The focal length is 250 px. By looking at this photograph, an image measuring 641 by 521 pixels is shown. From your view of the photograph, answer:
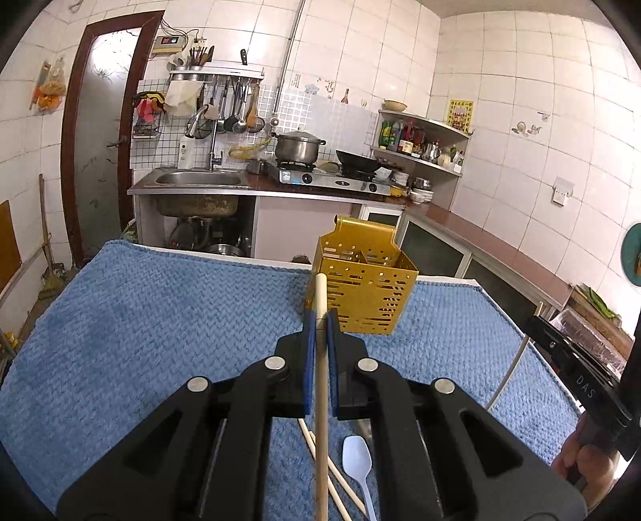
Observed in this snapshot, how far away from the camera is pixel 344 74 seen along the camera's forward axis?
1.45 meters

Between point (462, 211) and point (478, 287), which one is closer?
point (478, 287)

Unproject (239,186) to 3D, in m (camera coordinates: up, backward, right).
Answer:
(0.324, -1.083, -0.375)

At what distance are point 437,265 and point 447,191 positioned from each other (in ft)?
2.72

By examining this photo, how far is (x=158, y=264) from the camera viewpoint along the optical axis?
432 millimetres

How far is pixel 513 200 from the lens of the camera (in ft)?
4.15

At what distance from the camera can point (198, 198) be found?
1041mm

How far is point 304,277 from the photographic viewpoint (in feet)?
1.70

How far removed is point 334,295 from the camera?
0.36m

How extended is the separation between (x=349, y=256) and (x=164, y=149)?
1.49 m

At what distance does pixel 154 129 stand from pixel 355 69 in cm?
145.6

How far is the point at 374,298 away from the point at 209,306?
0.877ft

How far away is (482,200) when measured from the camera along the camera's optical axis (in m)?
1.50

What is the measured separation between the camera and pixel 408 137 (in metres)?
1.62

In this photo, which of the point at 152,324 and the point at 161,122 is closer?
the point at 152,324

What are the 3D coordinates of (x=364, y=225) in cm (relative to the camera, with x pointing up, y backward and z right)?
(4.9, -39.7, 7.2)

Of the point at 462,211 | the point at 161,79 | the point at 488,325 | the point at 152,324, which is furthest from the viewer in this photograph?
the point at 462,211

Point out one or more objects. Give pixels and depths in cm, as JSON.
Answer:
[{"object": "blue towel", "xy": [160, 321], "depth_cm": 31.3}, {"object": "yellow caddy", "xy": [369, 289], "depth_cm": 36.1}, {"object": "chopstick", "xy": [321, 297], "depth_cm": 12.7}]
